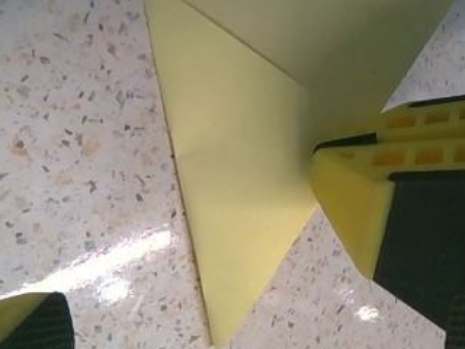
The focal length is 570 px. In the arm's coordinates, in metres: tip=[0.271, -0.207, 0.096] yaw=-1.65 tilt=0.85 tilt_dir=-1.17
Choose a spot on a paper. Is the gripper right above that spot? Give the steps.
Paper: pixel (233, 234)
Going straight down, the gripper lands at: (33, 212)
Offset right in the image: about 0.069 m
Offset up in the image: about -0.021 m
Image right, in the arm's axes = (cos(yaw), sin(yaw)) = (cos(-1.65), sin(-1.65)) = (-0.079, -0.997)
Image up, in the arm's axes = (-sin(yaw), cos(yaw)) = (0.997, -0.079)
Move = offset right * image right + offset up * image up = 0.069 * (-0.079, -0.997) + (-0.021) * (0.997, -0.079) = (-0.026, -0.067) m
Target = tip + move = (0.271, -0.207) + (-0.026, -0.067) = (0.245, -0.274) m
Distance to move = sqrt((-0.026)^2 + (-0.067)^2) = 0.072 m
Lined up (within 0.02 m)? 0.072 >= 0.02, so no
